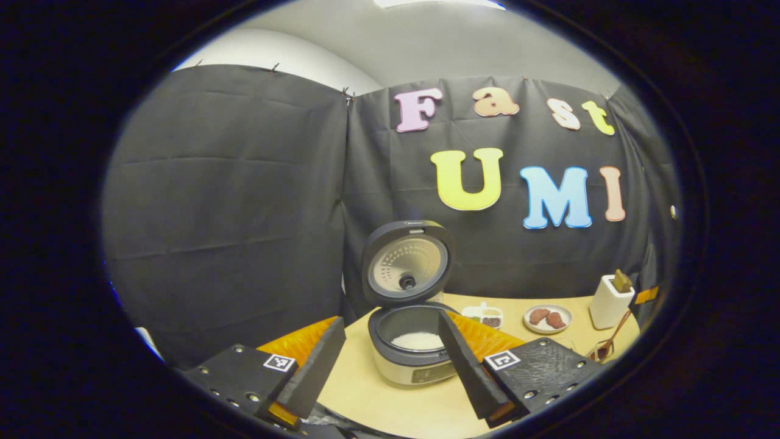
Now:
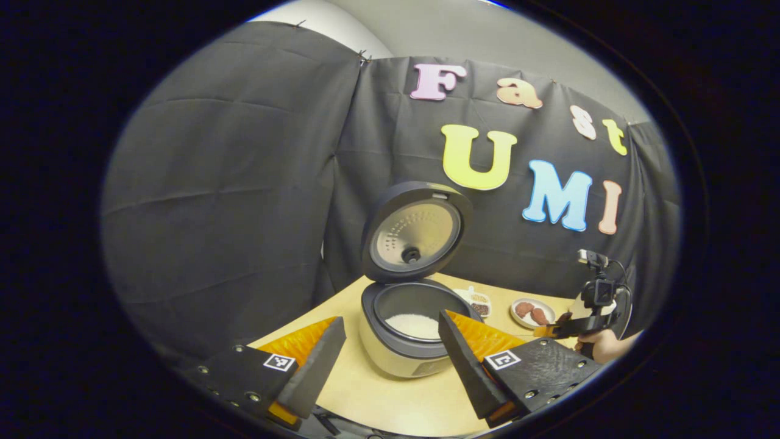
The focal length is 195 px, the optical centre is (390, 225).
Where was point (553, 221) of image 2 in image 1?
[556, 223]
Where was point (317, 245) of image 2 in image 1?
[338, 281]
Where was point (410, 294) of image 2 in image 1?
[413, 315]
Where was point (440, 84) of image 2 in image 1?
[421, 112]
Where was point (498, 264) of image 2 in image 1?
[510, 277]
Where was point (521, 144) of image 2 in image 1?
[508, 155]
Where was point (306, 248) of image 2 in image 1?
[328, 284]
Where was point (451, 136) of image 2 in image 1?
[441, 163]
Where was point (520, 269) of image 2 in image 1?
[533, 278]
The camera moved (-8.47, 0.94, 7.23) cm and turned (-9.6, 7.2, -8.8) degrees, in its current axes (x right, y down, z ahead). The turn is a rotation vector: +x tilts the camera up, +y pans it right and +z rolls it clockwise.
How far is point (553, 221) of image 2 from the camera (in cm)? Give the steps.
Match in image 1: (556, 223)
Lens distortion: too large to triangulate
Depth by eye ≈ 68.1 cm
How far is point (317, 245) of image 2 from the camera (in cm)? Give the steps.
Match in image 1: (338, 281)
Lens distortion: too large to triangulate
Depth by eye ≈ 97.7 cm
